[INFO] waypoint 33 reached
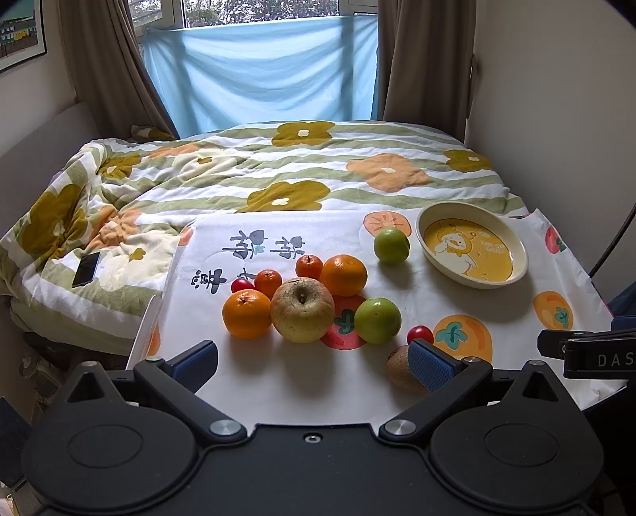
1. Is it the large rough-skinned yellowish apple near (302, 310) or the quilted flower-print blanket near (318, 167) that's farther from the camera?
The quilted flower-print blanket.
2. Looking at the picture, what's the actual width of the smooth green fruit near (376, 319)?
~5cm.
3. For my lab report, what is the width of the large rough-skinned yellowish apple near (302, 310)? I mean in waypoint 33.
~7cm.
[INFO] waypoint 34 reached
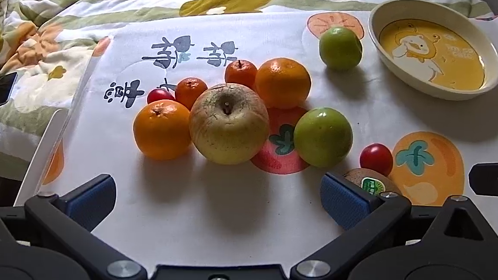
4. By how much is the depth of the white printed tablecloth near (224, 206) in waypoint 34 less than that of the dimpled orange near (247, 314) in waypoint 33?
5cm.
